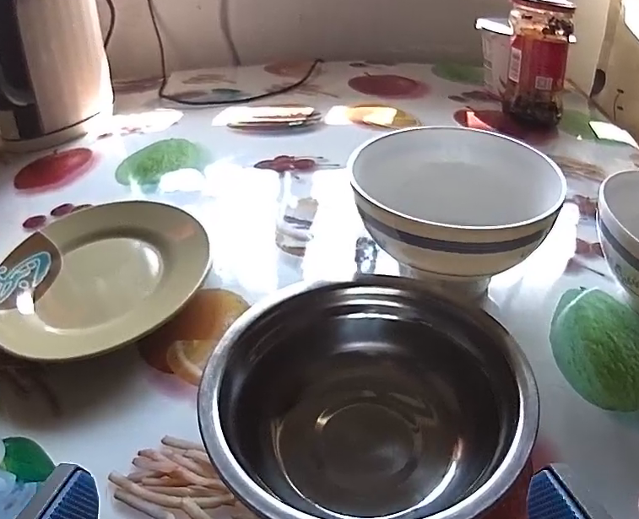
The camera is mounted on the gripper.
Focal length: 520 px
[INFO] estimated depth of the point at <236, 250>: 329 millimeters.
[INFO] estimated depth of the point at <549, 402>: 223 millimeters.
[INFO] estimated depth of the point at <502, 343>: 202 millimeters.
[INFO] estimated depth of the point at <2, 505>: 183 millimeters.
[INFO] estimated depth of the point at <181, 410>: 229 millimeters.
